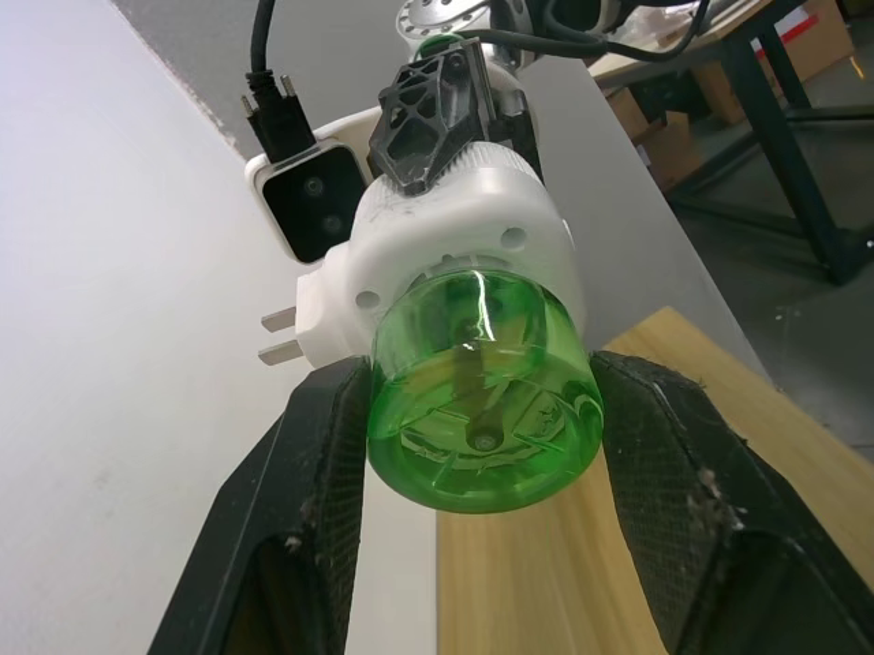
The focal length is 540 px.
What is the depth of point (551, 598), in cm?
35.6
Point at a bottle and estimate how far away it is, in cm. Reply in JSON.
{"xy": [484, 403], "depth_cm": 9.0}
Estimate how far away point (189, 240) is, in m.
0.428
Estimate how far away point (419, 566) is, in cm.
43.1
